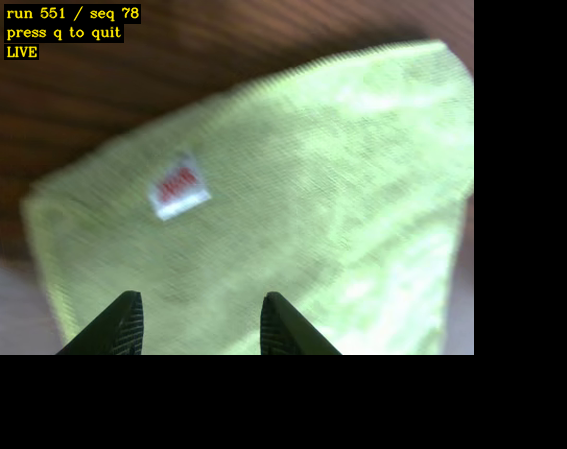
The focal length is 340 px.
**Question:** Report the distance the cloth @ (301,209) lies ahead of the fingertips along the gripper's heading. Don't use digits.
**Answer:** Eight centimetres

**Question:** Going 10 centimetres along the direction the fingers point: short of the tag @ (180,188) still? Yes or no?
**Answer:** No

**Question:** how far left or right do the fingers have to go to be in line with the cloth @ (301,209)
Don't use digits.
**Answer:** Right by five centimetres

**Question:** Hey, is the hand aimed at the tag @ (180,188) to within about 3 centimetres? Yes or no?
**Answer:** Yes

